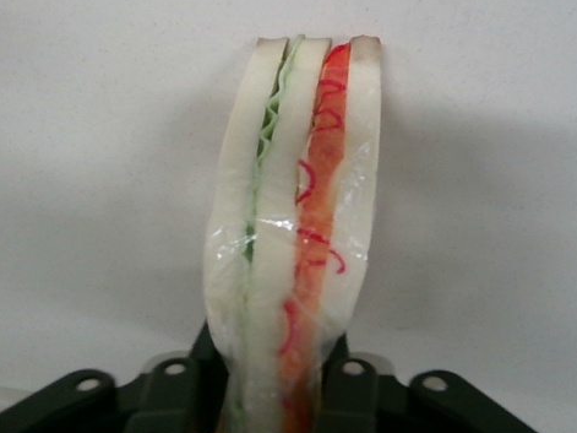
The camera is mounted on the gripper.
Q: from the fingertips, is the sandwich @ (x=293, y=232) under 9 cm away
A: Yes.
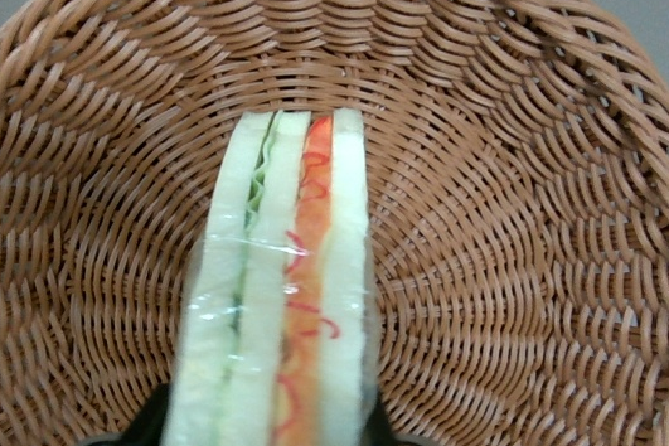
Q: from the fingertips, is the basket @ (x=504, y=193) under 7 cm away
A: No.
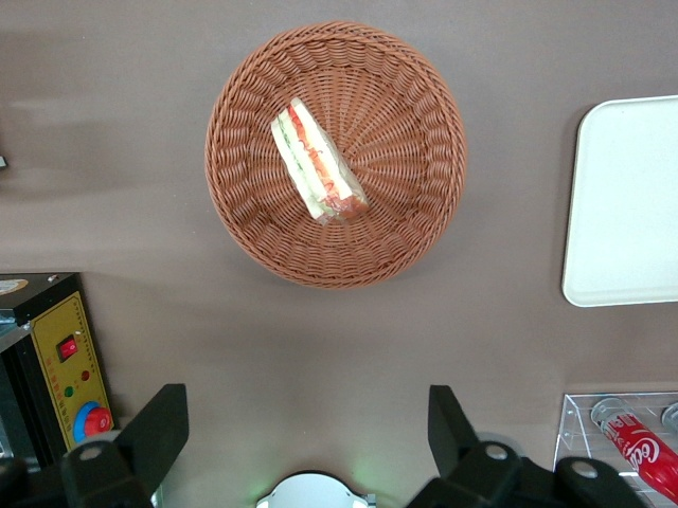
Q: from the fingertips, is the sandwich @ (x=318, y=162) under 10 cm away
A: No.
